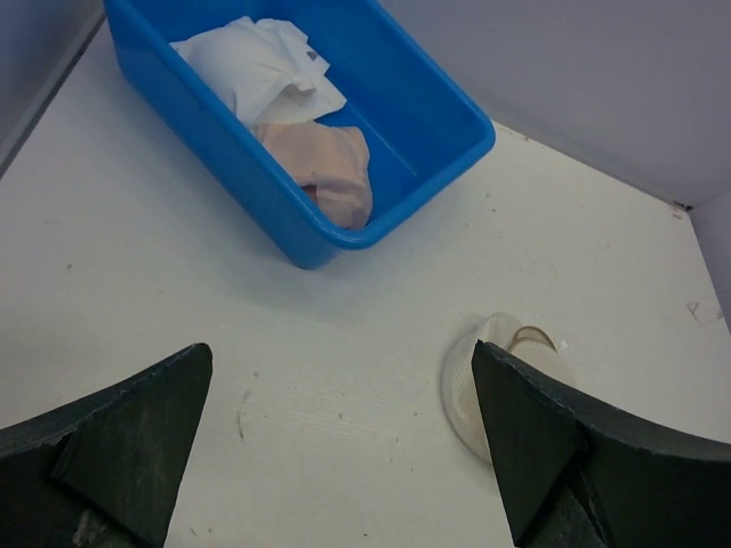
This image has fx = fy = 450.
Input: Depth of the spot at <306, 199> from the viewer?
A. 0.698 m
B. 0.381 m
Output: B.
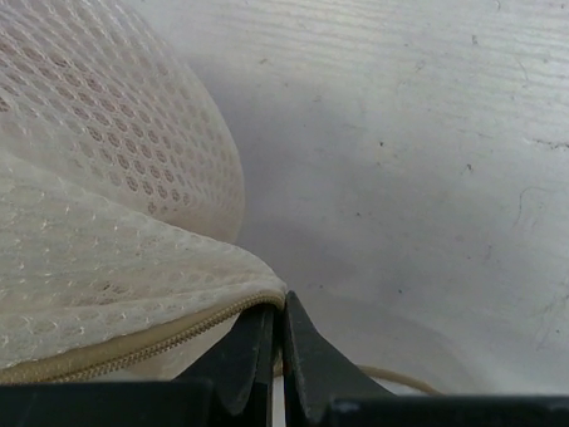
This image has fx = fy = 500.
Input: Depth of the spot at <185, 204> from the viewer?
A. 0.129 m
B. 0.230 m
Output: A.
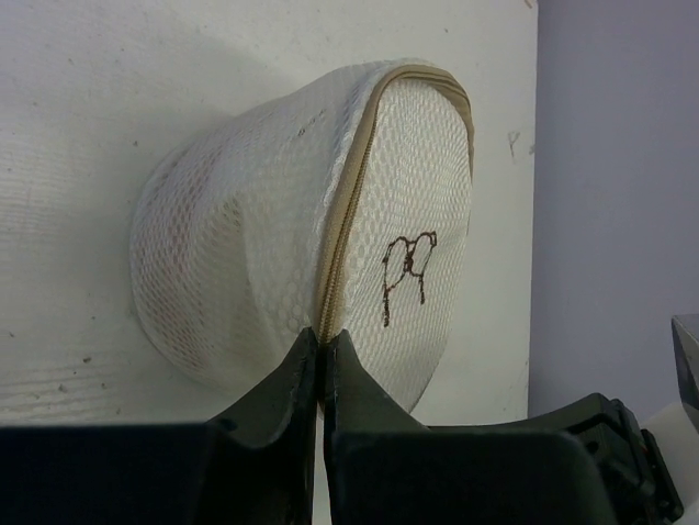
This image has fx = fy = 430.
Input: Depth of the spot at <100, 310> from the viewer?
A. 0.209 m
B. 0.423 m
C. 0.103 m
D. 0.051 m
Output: A.
